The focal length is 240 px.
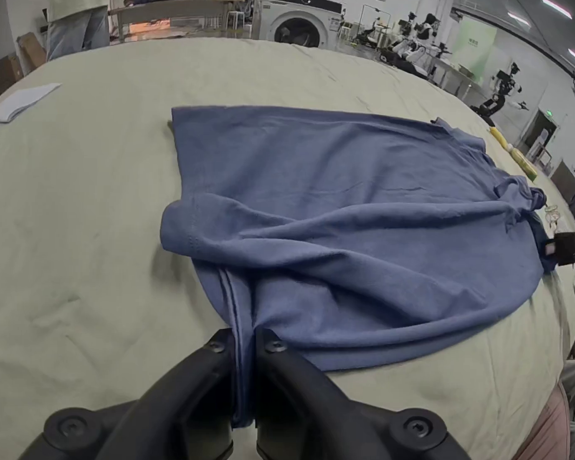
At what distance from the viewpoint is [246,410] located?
111 millimetres

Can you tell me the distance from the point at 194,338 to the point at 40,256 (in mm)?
136

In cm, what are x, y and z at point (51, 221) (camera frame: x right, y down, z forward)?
(-18.7, -0.7, 12.5)

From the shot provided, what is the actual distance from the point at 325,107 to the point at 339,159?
0.129 m

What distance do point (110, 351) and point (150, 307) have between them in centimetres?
3.7

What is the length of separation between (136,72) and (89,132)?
234 mm

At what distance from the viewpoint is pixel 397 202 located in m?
0.245

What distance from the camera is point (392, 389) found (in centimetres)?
12.6

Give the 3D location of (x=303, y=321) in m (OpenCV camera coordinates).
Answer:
(0.012, 0.058, 0.144)

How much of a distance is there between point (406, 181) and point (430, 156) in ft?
0.381

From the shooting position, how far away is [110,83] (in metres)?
0.281

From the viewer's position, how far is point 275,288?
0.503 ft

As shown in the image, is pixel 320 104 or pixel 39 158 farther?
pixel 320 104

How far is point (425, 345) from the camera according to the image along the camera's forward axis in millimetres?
159

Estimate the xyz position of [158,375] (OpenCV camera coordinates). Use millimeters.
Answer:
(-66, 80, 99)

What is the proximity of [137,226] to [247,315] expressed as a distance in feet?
0.334

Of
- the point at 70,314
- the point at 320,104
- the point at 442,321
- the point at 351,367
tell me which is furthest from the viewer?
the point at 320,104

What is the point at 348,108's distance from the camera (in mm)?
355

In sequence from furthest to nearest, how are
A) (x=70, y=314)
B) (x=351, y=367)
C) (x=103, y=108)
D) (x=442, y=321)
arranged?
(x=103, y=108)
(x=442, y=321)
(x=351, y=367)
(x=70, y=314)

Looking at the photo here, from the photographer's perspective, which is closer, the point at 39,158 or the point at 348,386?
the point at 348,386

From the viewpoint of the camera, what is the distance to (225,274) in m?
0.148

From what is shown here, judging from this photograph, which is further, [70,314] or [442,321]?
[442,321]

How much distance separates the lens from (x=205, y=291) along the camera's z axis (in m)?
0.137
